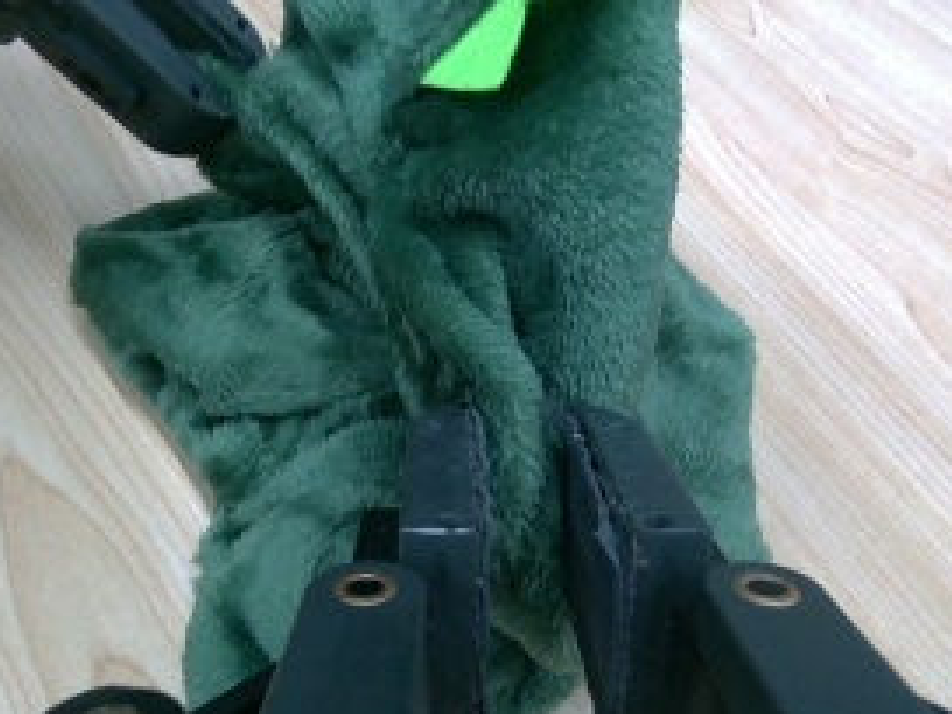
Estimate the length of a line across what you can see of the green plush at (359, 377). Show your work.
Actual size ≈ 12.3 cm
Endpoints: (166, 422), (711, 297)
Apparent size = √((711 − 166)² + (422 − 297)²) = 559 px
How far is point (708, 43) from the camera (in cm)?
27.5
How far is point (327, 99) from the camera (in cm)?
15.1
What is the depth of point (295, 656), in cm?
6.1
